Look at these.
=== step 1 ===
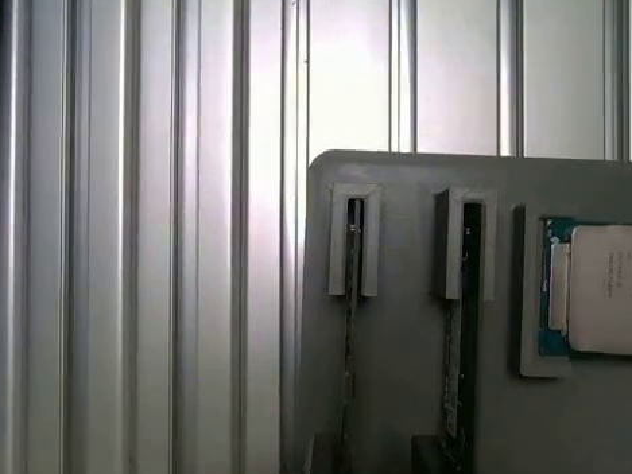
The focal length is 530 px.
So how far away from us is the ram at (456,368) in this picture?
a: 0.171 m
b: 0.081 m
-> a
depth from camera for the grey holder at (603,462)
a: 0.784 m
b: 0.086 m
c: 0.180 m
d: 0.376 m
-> c
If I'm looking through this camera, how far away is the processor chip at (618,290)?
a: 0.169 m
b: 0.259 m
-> a
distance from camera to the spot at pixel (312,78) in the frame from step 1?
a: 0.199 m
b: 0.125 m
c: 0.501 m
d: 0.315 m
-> a
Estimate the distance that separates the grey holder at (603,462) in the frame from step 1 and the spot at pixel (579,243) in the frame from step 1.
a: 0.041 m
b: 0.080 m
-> b
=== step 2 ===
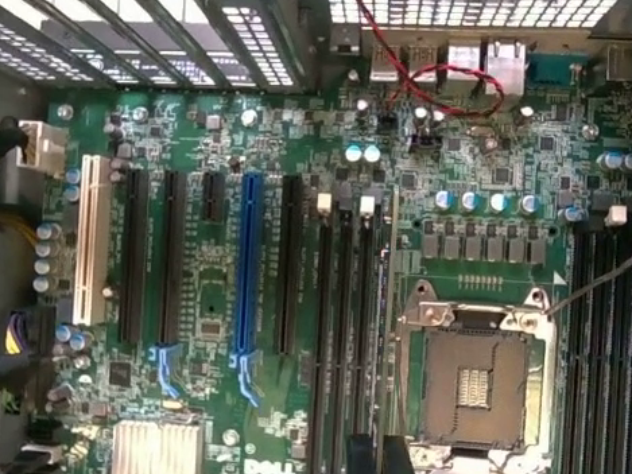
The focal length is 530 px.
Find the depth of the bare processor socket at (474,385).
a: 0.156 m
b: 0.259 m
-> b
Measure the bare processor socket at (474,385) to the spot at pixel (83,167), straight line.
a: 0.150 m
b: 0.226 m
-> b
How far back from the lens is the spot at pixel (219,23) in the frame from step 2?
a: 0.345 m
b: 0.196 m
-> b
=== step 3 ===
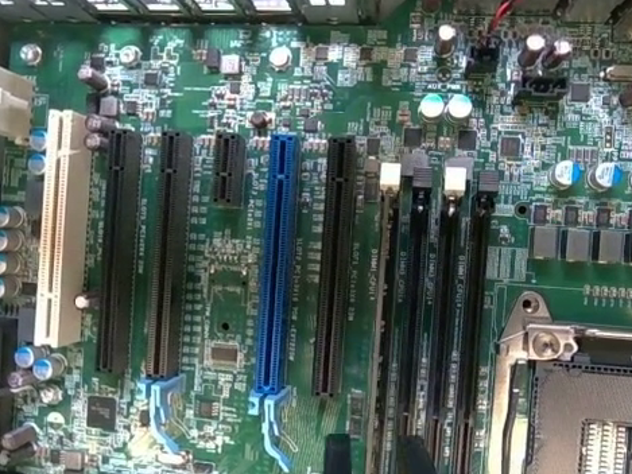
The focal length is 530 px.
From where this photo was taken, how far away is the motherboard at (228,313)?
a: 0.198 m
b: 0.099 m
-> a
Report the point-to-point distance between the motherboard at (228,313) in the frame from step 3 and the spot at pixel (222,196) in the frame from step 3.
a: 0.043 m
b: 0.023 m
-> a
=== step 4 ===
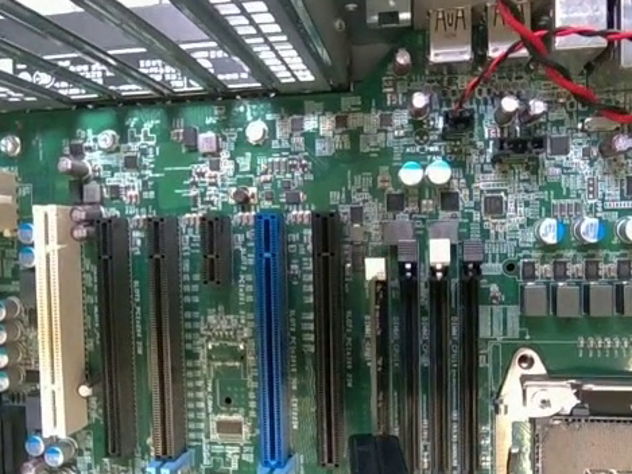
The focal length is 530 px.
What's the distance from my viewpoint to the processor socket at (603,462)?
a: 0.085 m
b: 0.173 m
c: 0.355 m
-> b
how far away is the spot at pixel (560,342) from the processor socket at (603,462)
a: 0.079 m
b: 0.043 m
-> b
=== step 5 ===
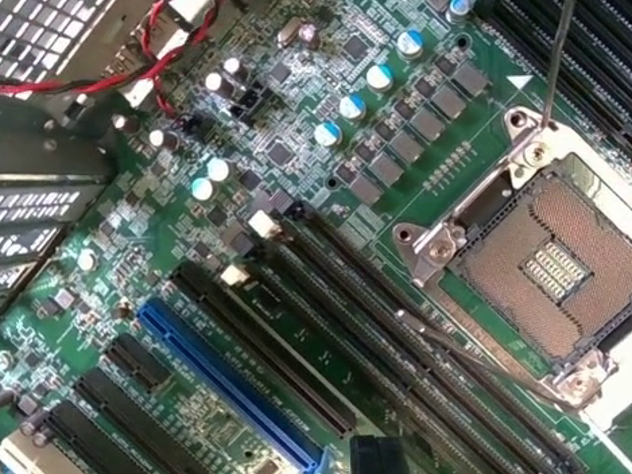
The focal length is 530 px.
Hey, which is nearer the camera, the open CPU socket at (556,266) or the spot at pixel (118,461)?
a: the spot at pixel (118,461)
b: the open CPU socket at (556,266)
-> b
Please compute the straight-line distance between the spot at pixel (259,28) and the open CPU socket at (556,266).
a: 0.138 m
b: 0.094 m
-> a
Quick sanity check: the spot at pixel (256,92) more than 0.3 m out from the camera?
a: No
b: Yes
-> a
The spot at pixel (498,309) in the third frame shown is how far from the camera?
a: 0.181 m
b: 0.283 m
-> a
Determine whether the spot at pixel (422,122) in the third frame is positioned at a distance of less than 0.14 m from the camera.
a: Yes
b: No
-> b
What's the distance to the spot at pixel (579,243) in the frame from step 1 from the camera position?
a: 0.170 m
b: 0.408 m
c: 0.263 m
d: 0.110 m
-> a
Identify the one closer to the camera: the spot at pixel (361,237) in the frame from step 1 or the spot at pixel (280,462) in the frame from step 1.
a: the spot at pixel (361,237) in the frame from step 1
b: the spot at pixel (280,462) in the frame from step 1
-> a
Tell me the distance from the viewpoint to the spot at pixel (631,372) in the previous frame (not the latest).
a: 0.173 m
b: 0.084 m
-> a
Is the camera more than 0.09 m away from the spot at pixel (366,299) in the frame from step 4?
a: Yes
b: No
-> a
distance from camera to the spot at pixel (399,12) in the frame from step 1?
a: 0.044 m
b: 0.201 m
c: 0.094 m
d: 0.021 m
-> b
